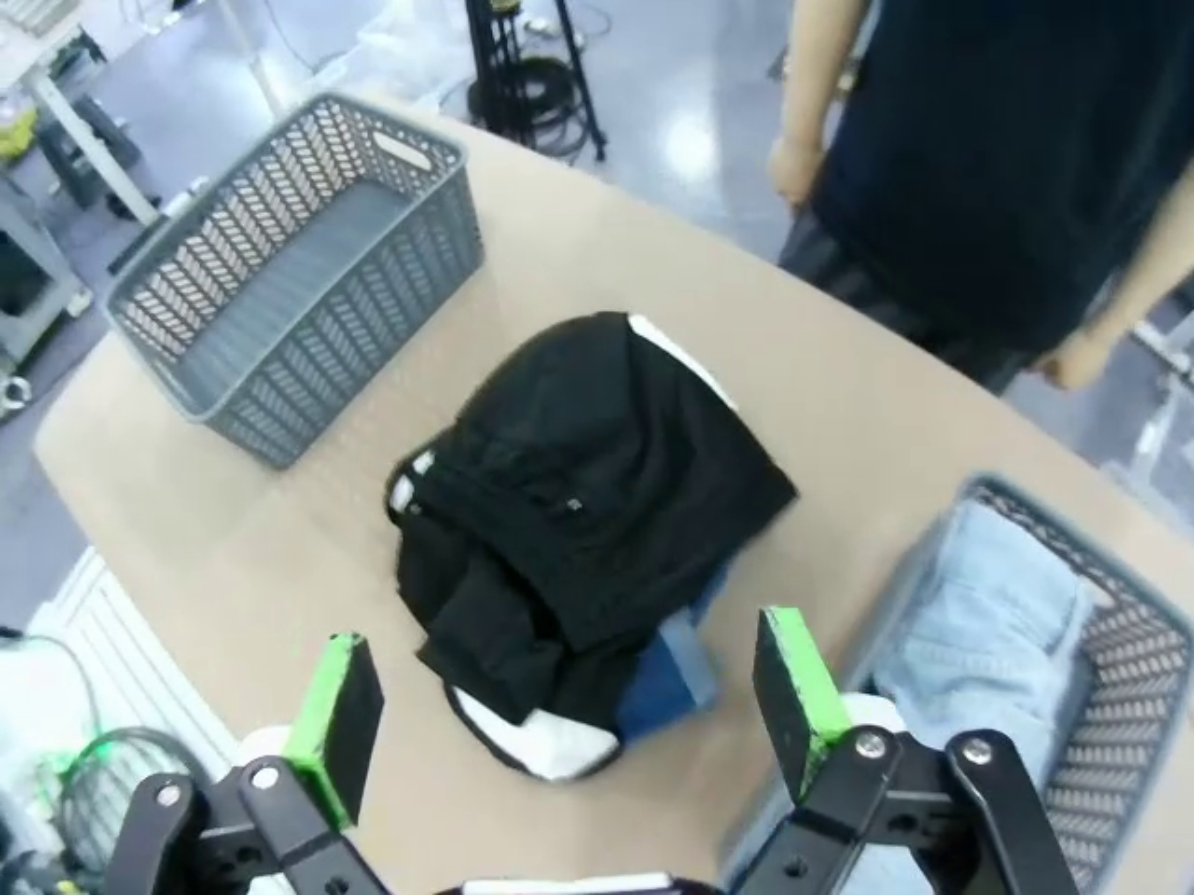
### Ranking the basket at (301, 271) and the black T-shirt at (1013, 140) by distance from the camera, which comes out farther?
the basket

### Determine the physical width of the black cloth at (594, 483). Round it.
25 centimetres

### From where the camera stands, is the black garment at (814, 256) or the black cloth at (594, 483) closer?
the black cloth

